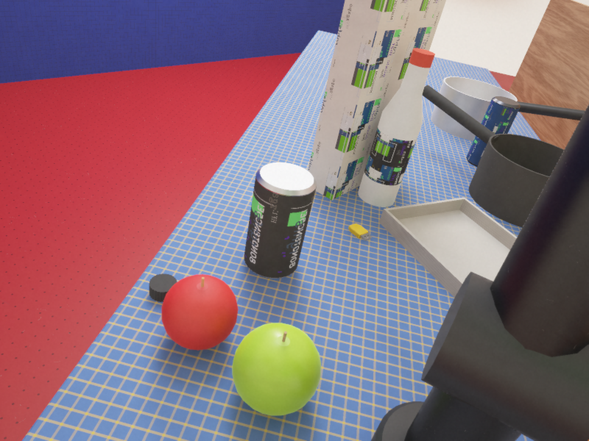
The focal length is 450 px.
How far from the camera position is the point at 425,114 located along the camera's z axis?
3.657 ft

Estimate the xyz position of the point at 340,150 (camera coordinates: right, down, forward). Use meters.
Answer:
(0.067, -0.102, 0.645)

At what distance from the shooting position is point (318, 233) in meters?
0.610

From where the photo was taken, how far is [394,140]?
0.636 m

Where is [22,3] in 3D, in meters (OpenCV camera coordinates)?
(-1.374, -1.099, 2.249)

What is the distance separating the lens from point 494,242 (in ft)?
2.188

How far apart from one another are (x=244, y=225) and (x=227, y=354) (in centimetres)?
21.2

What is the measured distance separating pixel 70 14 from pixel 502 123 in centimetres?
246.5

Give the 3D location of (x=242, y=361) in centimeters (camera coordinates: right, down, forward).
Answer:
(-4.1, 11.3, 35.5)

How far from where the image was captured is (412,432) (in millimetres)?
326

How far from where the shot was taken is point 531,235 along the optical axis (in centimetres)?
23.4

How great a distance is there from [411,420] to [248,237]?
253mm

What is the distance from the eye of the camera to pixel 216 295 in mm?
396

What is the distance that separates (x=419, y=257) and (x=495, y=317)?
0.353m

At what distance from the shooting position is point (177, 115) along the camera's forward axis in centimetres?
241.6

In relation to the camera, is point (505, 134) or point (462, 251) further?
point (505, 134)

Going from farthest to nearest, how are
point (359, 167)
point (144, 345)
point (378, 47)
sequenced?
point (359, 167), point (378, 47), point (144, 345)

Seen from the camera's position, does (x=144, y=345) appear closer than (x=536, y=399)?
No

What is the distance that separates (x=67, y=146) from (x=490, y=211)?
181.5 cm

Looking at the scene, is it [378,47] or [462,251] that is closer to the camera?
[378,47]

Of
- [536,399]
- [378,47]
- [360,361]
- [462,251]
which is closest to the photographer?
[536,399]

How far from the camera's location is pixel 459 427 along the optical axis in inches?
10.96

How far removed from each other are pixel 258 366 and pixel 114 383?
13.1cm
